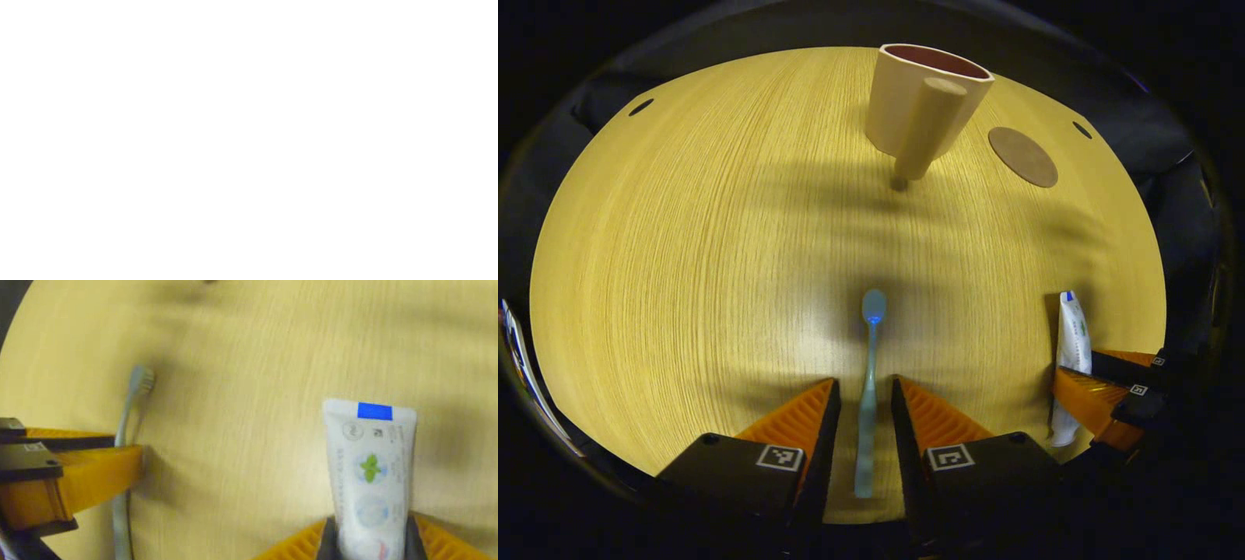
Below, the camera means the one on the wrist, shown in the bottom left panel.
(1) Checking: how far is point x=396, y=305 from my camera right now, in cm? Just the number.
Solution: 14.7
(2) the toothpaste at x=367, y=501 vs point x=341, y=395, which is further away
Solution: point x=341, y=395
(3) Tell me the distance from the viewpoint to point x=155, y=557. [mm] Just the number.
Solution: 199
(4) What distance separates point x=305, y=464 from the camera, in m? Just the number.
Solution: 0.157
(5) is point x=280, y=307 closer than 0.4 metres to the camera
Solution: Yes.
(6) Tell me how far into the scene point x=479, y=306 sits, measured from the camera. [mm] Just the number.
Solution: 125
